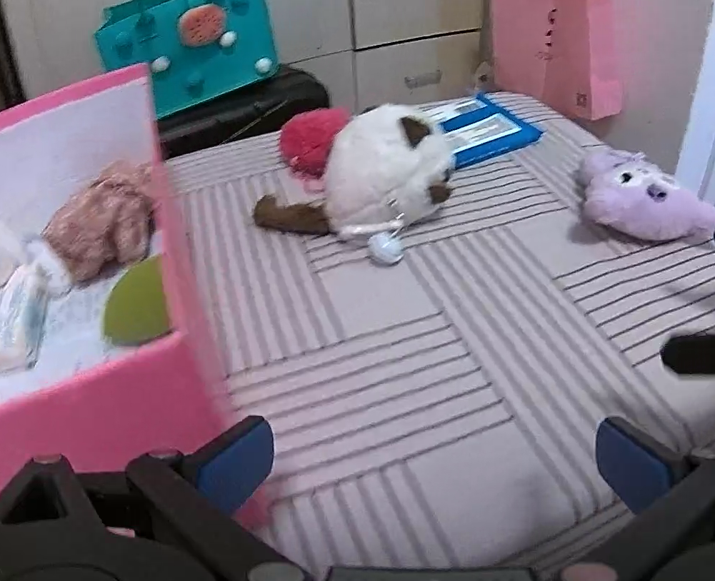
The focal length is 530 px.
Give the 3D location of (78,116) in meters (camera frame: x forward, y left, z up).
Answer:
(0.331, 0.203, 0.123)

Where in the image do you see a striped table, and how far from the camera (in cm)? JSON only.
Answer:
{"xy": [426, 372], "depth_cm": 25.7}

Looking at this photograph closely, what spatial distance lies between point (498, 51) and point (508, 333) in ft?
3.177

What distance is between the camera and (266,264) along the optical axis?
1.085ft

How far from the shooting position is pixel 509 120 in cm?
43.4

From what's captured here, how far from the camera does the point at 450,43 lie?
1211 millimetres

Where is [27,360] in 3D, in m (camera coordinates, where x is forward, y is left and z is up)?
(0.269, 0.196, -0.039)

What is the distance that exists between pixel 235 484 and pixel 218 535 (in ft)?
0.154

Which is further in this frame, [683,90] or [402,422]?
[683,90]

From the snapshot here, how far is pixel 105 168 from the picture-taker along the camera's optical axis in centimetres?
36.1

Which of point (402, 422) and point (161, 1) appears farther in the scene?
point (161, 1)

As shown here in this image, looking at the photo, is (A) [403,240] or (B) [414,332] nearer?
(B) [414,332]

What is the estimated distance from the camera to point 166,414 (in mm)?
139

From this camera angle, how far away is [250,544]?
2.76 inches

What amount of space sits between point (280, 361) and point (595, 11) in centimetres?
84.1

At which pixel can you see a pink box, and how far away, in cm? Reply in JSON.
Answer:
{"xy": [33, 422], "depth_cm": 12.0}

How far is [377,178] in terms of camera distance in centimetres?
30.4

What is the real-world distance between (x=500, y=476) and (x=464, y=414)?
0.036m

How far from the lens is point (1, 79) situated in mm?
654
